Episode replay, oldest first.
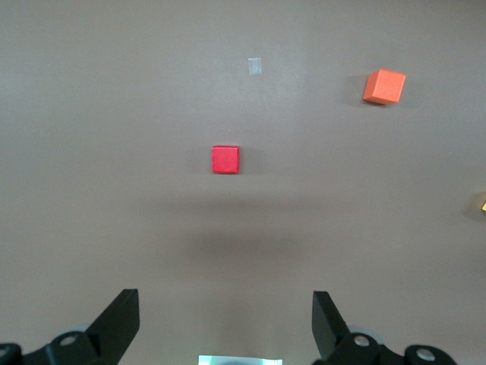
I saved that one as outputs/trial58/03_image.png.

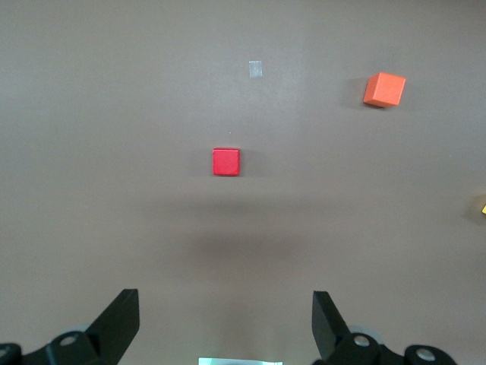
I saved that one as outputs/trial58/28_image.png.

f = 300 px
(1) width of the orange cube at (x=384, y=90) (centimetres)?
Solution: 6.5 centimeters.
